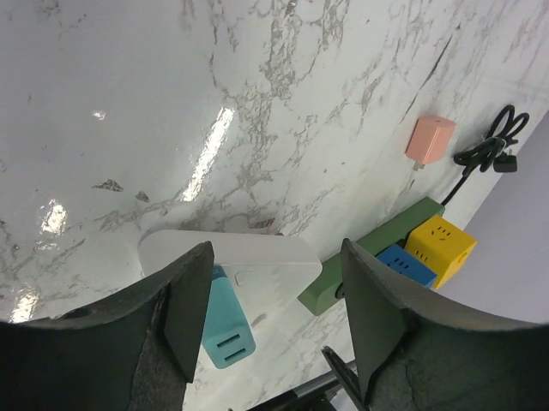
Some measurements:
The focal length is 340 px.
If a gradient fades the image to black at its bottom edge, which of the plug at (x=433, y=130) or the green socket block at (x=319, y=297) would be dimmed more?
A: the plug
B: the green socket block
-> B
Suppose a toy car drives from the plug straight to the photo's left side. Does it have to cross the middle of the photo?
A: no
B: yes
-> B
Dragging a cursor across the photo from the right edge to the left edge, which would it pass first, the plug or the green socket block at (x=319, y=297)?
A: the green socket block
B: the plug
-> B
